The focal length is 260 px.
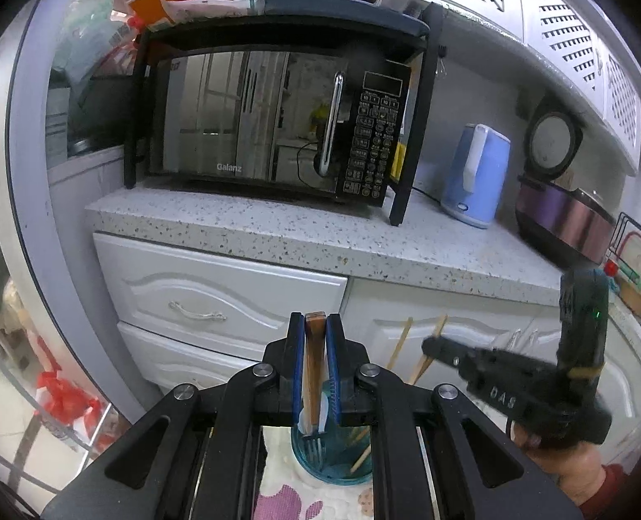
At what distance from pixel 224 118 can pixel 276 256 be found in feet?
0.789

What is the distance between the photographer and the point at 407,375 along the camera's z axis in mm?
479

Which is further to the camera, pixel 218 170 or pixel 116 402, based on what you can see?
pixel 116 402

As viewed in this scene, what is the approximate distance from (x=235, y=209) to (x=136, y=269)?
20.6 centimetres

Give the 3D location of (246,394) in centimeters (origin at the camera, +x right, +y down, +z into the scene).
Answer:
(-2.2, 4.0, 6.6)

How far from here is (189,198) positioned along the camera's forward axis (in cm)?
38.0

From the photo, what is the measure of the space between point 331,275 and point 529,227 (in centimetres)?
61.7

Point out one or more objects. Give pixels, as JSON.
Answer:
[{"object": "blue cup", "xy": [331, 458]}]

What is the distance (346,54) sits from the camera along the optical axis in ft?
0.924

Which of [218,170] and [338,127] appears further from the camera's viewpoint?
[218,170]

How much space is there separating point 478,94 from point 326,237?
72.4 cm

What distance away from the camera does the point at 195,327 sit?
0.406m

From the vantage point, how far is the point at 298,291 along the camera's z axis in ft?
1.150

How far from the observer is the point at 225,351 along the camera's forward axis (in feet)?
1.418

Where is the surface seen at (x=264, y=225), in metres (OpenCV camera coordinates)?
(-0.074, -0.046, 0.333)

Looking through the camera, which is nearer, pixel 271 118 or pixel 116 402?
pixel 271 118

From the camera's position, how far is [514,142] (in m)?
0.592

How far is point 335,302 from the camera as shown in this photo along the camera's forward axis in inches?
14.14
